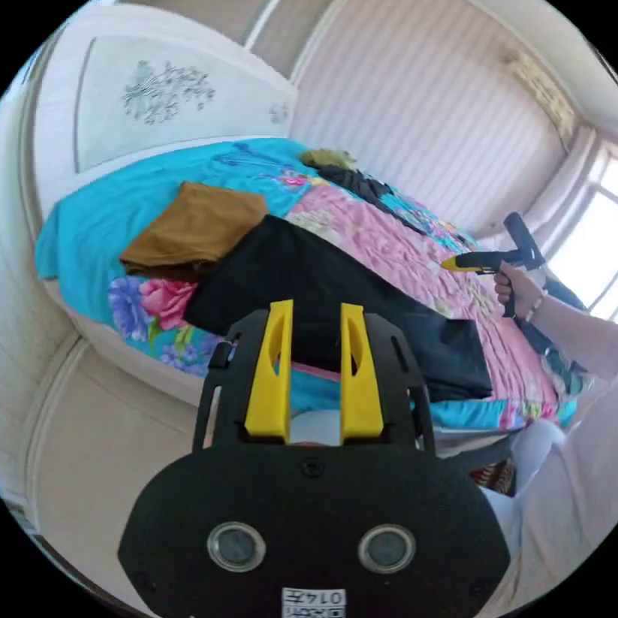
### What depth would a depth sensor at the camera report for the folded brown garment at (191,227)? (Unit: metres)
~0.38 meters

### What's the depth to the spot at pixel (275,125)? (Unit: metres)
~1.31 meters

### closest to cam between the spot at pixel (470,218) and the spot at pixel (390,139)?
the spot at pixel (390,139)

